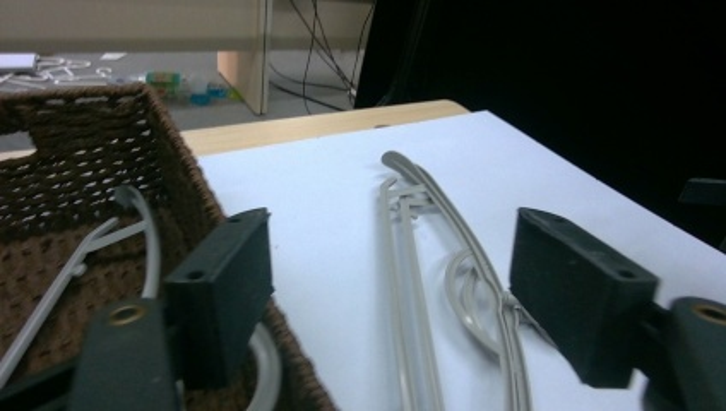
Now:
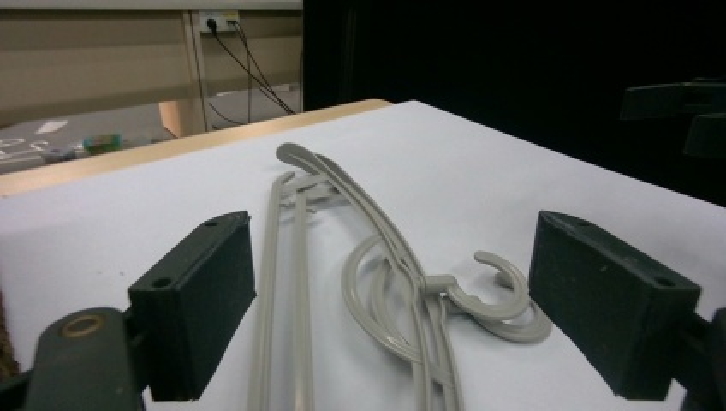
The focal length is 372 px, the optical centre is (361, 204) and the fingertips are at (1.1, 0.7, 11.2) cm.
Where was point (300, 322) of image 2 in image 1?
[417, 310]
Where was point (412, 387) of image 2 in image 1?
[500, 372]
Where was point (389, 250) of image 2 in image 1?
[476, 262]
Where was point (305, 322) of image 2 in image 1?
[421, 311]
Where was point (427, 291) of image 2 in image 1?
[506, 303]
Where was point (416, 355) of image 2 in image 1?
[502, 350]
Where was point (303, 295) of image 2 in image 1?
[417, 289]
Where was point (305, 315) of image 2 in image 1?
[420, 305]
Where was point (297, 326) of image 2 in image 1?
[417, 314]
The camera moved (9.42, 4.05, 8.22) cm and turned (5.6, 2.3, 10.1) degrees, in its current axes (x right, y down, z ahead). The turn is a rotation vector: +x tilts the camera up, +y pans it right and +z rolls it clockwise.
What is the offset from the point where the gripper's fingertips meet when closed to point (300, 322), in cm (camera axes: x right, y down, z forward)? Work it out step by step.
Same point in image 1: (417, 310)
Lens distortion: small
Without the rotation = (417, 310) rotated by (-5.6, -2.3, -10.1) degrees = (425, 339)
Disparity in x = 425 - 300 = 125 px
Pixels from centre = 425 - 361 = 64 px
Depth = (focal length * move right - pixels from centre * move ahead) / disparity = (372 * 9.42 - 64 * 8.22) / 125 = (3504.24 - 526.08) / 125 = 2978.16 / 125 = 23.8 cm
Right of the camera = (x - centre x) * depth / focal length = (300 - 361) * 23.8 / 372 = -3.9 cm
Down from the camera = (y - centre y) * depth / focal length = (322 - 204) * 23.8 / 372 = 7.5 cm
Offset = (right, down, depth) - fingertips = (-3.9, 7.5, 23.8) - (1.1, 0.7, 11.2) = (-5.0, 6.8, 12.6) cm
Would the fingertips close on that exact spot? no
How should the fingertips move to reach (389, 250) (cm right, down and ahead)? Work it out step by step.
Same point in image 1: (476, 262)
Lens distortion: small
Without the rotation = (476, 262) rotated by (-5.6, -2.3, -10.1) degrees = (473, 279)
Disparity in x = 473 - 389 = 84 px
Pixels from centre = 473 - 361 = 112 px
Depth = (focal length * move right - pixels from centre * move ahead) / disparity = (372 * 9.42 - 112 * 8.22) / 84 = (3504.24 - 920.64) / 84 = 2583.6 / 84 = 30.8 cm
Right of the camera = (x - centre x) * depth / focal length = (389 - 361) * 30.8 / 372 = 2.3 cm
Down from the camera = (y - centre y) * depth / focal length = (250 - 204) * 30.8 / 372 = 3.8 cm
Offset = (right, down, depth) - fingertips = (2.3, 3.8, 30.8) - (1.1, 0.7, 11.2) = (1.2, 3.1, 19.6) cm
Would the fingertips close on that exact spot? no
